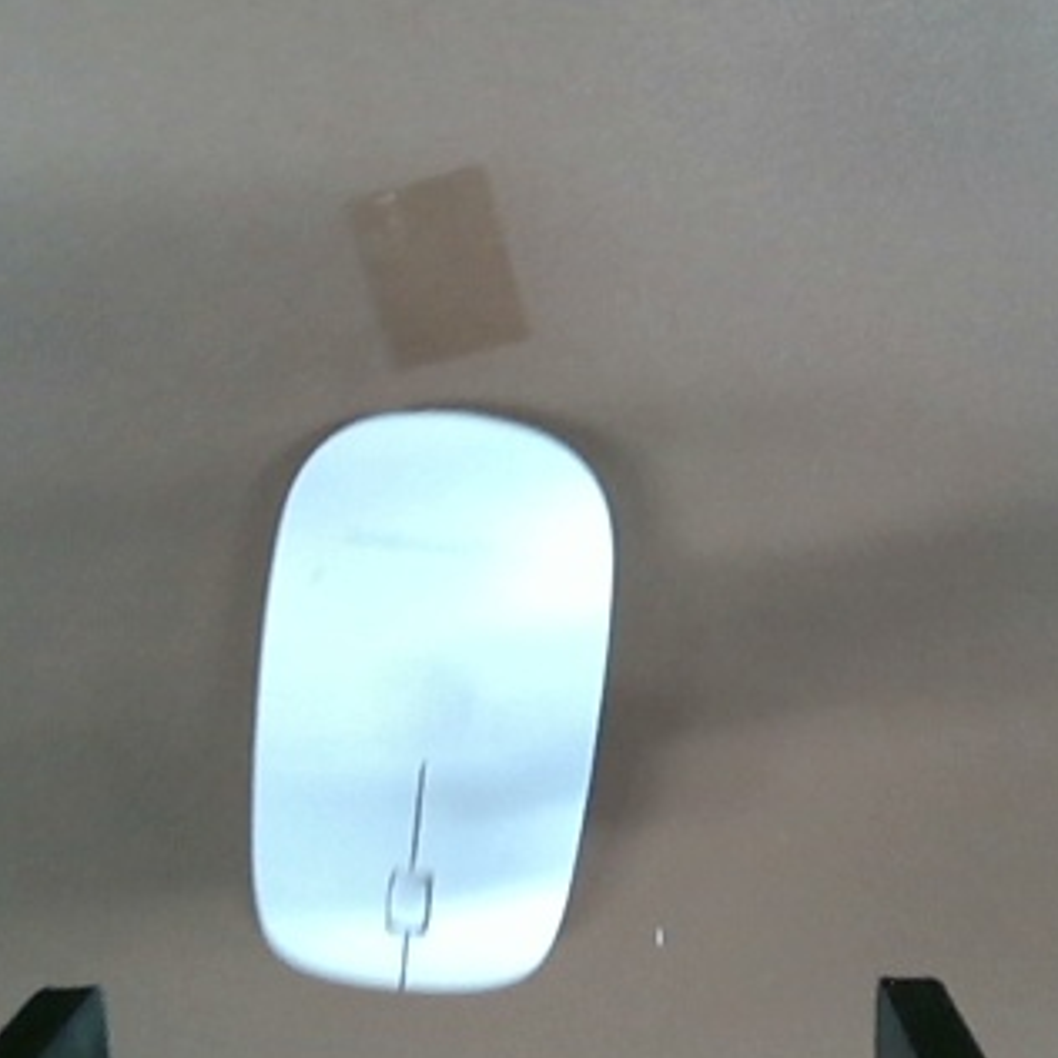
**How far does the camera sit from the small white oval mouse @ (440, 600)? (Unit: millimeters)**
The depth of the small white oval mouse @ (440, 600) is 224 millimeters.

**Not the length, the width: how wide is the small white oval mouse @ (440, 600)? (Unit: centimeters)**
The breadth of the small white oval mouse @ (440, 600) is about 5.9 centimeters.

